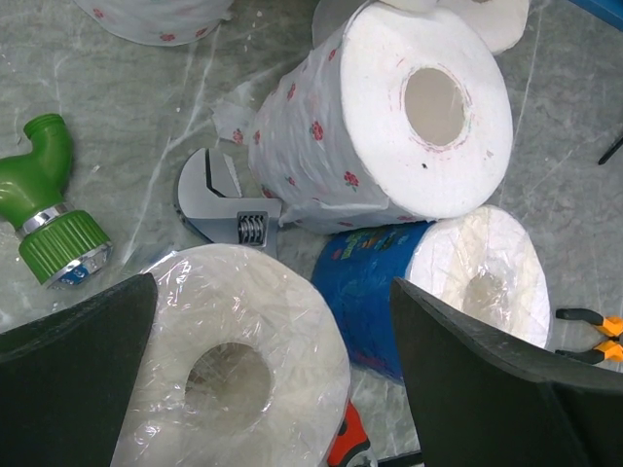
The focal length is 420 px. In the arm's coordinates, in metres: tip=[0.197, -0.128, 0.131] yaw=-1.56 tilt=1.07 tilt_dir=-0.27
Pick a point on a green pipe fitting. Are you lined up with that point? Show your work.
Green pipe fitting: at (11, 190)
Going straight down, the gripper lands at: (247, 284)
Offset right in the picture ≈ -0.092 m
Offset up in the picture ≈ 0.043 m
Picture right, in the arm's axes = (cos(yaw), sin(yaw)) = (cos(-1.56), sin(-1.56)) = (0.011, -1.000)
Picture up, in the arm's axes = (-sin(yaw), cos(yaw)) = (1.000, 0.011)
Move = offset right * picture right + offset up * picture up = -0.092 * (0.011, -1.000) + 0.043 * (1.000, 0.011) = (0.042, 0.092) m
Goal = tip + move = (0.197, -0.128) + (0.042, 0.092) = (0.239, -0.036) m
Distance to move = sqrt(0.042^2 + 0.092^2) = 0.101 m
Lined up (within 0.02 m)? 0.101 >= 0.02, so no
